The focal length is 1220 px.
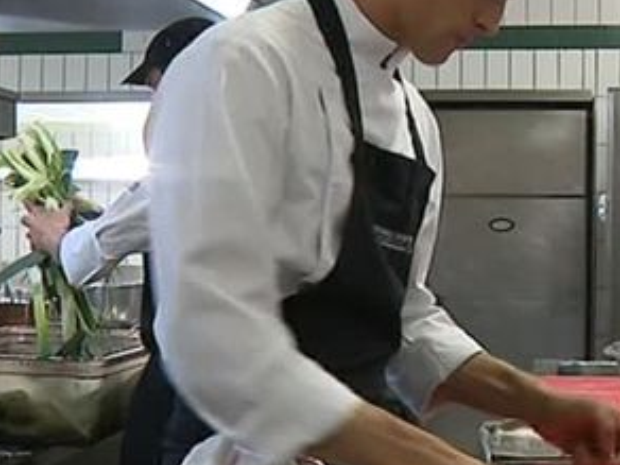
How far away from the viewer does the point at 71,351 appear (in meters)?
2.47

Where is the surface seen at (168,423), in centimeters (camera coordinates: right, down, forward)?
(-19, 25, 165)

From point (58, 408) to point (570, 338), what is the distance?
11.6 ft

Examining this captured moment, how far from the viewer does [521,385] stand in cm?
164

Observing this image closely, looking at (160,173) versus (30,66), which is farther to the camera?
(30,66)

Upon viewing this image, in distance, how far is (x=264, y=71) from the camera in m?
1.33

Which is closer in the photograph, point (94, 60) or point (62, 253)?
point (62, 253)

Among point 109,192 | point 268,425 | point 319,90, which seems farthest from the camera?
point 109,192

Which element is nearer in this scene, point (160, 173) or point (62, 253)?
point (160, 173)

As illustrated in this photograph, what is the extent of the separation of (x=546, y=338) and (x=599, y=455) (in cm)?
392

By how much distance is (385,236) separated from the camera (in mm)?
1496

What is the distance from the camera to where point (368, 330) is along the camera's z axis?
1516 mm

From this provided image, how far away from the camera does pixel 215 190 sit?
4.06ft

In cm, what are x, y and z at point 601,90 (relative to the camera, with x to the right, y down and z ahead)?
(137, -67, 565)

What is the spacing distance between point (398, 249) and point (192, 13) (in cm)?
244

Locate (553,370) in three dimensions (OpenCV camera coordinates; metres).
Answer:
(0.66, 0.38, 3.31)

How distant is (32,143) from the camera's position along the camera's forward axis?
2519 millimetres

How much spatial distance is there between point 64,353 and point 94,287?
0.28 metres

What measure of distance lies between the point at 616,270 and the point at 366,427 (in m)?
3.98

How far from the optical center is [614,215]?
4.94 m

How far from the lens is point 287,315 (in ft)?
4.69

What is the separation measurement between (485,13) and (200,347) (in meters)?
0.54

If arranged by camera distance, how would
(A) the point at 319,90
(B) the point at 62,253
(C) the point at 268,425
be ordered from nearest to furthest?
(C) the point at 268,425 → (A) the point at 319,90 → (B) the point at 62,253
